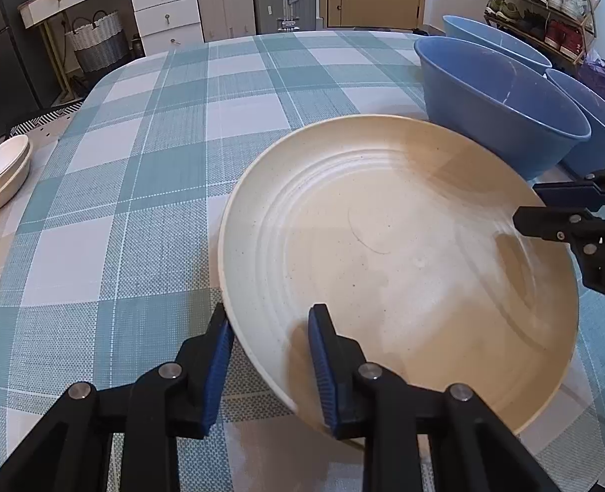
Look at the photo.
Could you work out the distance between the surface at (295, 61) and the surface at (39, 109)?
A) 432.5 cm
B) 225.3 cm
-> B) 225.3 cm
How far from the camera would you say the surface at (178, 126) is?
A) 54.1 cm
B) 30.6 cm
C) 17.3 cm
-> B) 30.6 cm
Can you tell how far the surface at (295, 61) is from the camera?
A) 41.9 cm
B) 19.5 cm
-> A) 41.9 cm
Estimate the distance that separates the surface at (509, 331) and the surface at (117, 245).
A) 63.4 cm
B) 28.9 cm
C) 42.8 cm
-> B) 28.9 cm
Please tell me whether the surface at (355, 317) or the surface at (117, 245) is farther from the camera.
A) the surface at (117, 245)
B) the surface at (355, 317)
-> A) the surface at (117, 245)
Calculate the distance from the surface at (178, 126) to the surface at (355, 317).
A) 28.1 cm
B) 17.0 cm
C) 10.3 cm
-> A) 28.1 cm
